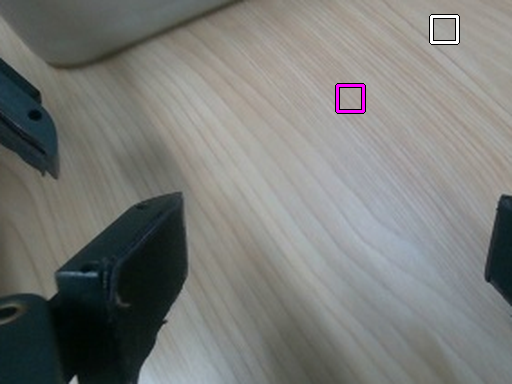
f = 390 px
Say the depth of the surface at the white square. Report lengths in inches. about 7.8 inches
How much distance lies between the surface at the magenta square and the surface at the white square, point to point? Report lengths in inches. about 2.8 inches
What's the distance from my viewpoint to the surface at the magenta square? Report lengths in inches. about 7.2 inches
